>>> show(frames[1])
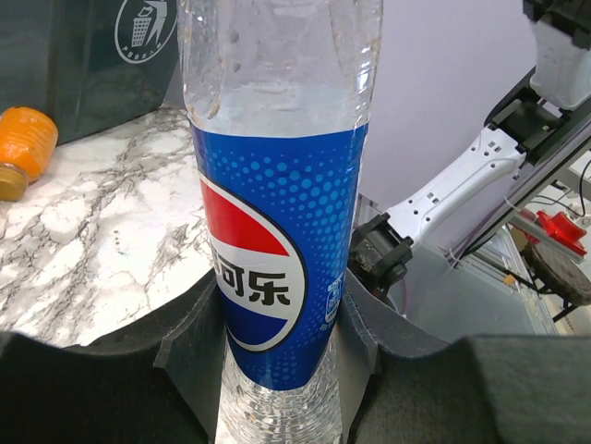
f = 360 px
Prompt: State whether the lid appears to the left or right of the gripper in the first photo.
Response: Left.

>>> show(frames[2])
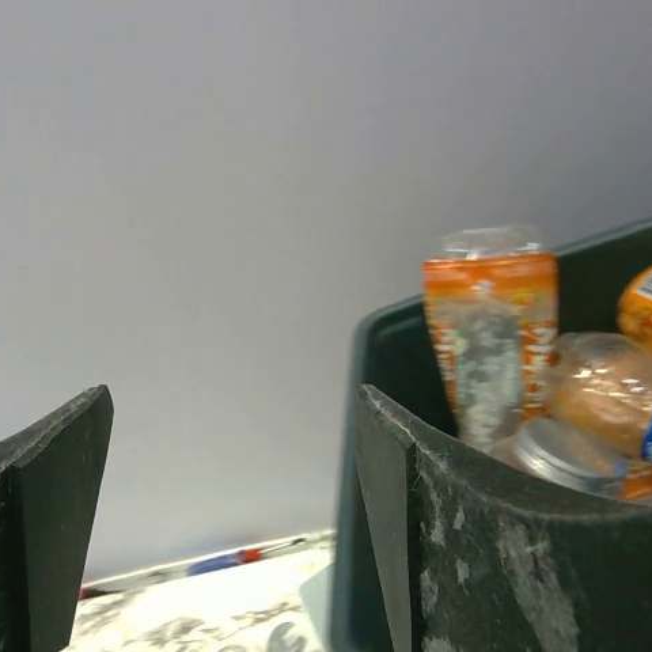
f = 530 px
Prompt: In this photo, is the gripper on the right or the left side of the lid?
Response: Left.

